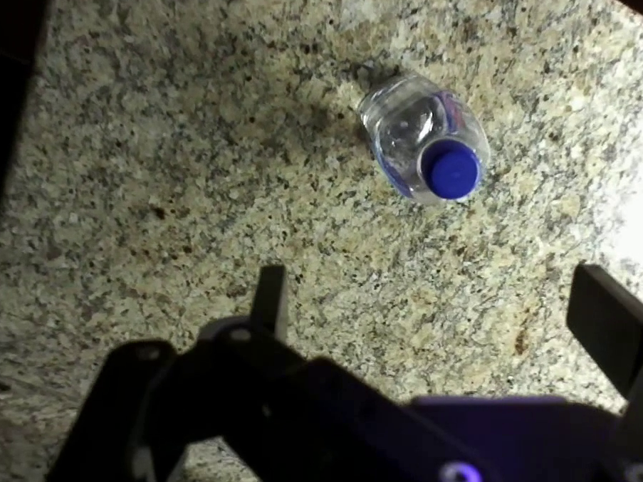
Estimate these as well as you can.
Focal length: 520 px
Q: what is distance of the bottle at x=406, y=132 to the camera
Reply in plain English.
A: The distance between the lens and the bottle at x=406, y=132 is 32.1 centimeters.
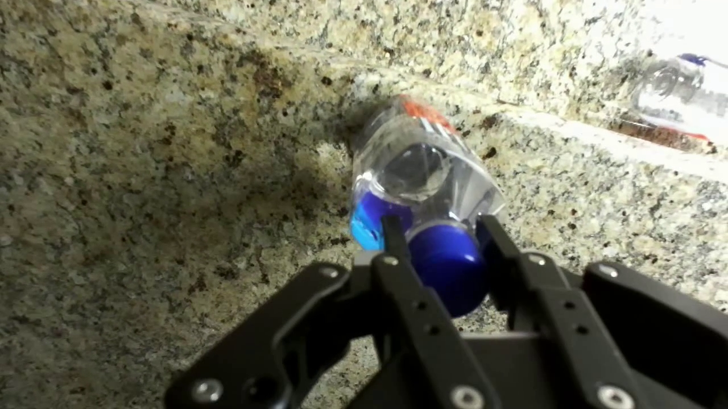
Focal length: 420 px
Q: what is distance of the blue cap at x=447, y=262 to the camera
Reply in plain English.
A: The distance between the lens and the blue cap at x=447, y=262 is 13.7 centimeters.
